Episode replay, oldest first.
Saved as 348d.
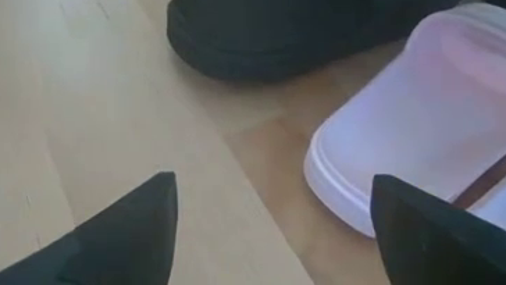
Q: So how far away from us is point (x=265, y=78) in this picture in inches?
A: 11.5 inches.
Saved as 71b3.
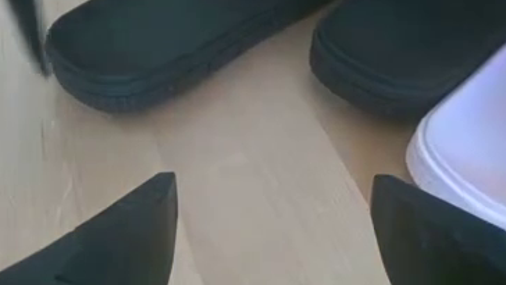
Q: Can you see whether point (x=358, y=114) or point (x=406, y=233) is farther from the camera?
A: Point (x=358, y=114).
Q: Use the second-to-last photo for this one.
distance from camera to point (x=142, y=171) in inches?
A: 10.1 inches.
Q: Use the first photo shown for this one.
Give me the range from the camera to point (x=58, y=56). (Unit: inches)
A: 11.9 inches.
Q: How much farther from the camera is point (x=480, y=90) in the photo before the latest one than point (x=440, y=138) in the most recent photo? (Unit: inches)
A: 2.6 inches.
